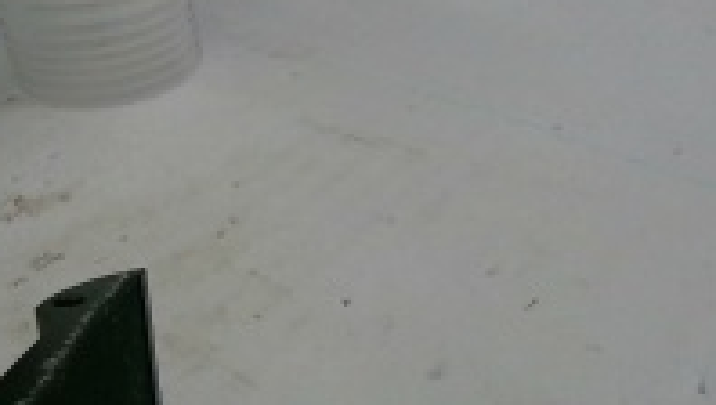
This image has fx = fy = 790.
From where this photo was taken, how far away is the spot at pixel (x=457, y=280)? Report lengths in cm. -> The spot at pixel (x=457, y=280) sits about 19.4 centimetres away.
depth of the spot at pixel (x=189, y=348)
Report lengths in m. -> It's about 0.178 metres away.
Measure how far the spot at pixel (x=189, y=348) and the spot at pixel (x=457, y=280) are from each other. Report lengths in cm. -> roughly 6.7 centimetres
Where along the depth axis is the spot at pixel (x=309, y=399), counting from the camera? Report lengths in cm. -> That's 16.4 centimetres.
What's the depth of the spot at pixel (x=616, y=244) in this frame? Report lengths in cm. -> Roughly 20.4 centimetres.
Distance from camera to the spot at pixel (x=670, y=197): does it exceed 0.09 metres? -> yes
